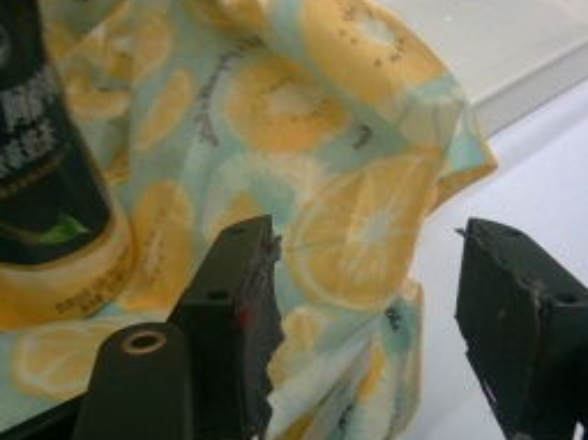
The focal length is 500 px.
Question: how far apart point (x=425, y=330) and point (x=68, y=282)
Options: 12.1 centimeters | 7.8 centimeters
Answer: 12.1 centimeters

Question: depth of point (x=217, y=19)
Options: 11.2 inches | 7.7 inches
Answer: 7.7 inches

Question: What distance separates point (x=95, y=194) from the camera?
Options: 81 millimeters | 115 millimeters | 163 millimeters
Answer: 163 millimeters

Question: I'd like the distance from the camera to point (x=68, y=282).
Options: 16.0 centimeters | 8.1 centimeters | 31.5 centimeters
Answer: 16.0 centimeters

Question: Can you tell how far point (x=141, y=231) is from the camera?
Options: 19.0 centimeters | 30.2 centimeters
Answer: 19.0 centimeters

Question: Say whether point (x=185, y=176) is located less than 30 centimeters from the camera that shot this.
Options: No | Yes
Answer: Yes

